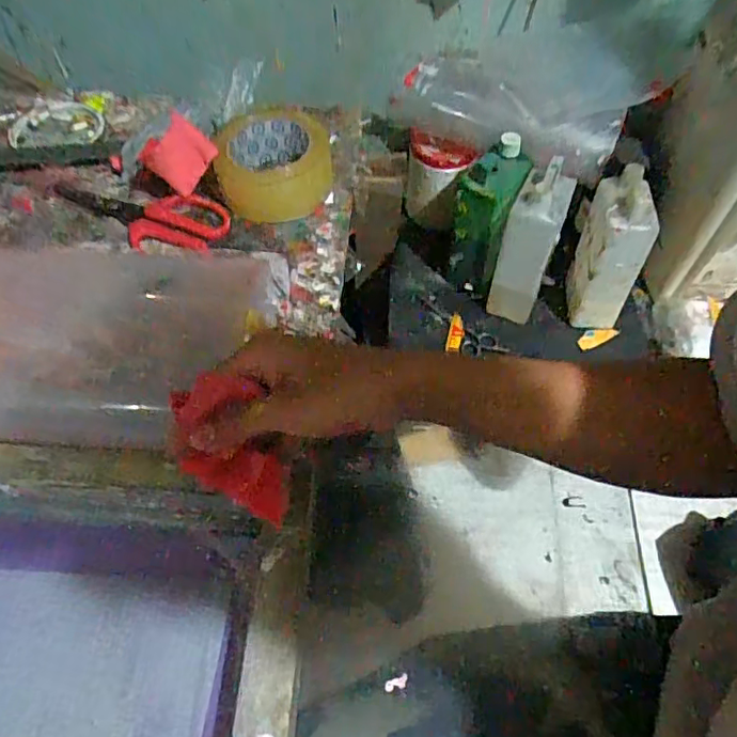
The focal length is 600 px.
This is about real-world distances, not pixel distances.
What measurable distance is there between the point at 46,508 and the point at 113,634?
10.1 cm

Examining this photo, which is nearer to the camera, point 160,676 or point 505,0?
point 160,676

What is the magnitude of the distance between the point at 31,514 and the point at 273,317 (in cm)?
23.3

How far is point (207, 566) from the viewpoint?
413 millimetres

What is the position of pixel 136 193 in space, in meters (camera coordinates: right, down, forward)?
(-0.236, -0.177, 0.612)

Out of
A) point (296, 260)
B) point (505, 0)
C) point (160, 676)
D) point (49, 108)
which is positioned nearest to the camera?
point (160, 676)

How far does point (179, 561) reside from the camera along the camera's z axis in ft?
1.359

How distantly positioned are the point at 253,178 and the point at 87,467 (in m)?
0.304

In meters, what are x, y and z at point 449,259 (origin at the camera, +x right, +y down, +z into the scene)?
(0.108, -0.147, 0.811)

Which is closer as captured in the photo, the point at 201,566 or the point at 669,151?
the point at 201,566

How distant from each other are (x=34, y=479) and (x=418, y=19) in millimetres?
792

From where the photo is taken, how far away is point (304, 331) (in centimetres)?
51.5

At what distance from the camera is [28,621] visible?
1.299 ft

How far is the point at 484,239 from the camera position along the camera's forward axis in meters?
0.792

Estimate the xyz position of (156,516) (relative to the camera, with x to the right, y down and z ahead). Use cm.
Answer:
(-14.8, 10.3, 42.1)

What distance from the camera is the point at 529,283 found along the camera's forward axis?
0.819 meters

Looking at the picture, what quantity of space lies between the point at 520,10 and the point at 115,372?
2.404 feet

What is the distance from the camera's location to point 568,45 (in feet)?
2.756

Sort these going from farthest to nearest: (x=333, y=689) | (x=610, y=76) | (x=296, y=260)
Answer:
(x=610, y=76)
(x=296, y=260)
(x=333, y=689)

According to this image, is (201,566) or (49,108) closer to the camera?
(201,566)

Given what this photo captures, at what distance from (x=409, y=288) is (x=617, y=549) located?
50.1cm

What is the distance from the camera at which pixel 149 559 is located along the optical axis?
16.32 inches

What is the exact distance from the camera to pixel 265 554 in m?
0.426
